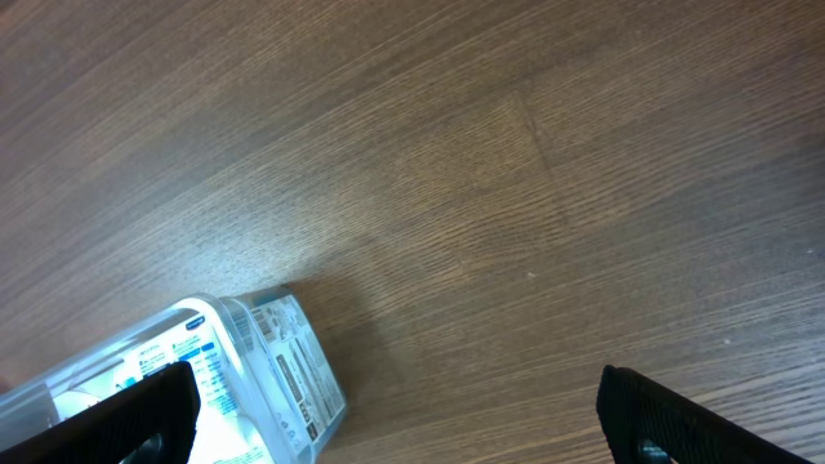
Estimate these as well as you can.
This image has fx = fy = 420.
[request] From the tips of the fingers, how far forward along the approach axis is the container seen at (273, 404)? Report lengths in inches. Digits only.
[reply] 4.0
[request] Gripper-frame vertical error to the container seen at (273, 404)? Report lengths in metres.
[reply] 0.117 down
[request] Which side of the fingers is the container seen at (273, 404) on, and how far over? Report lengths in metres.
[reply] 0.077 left
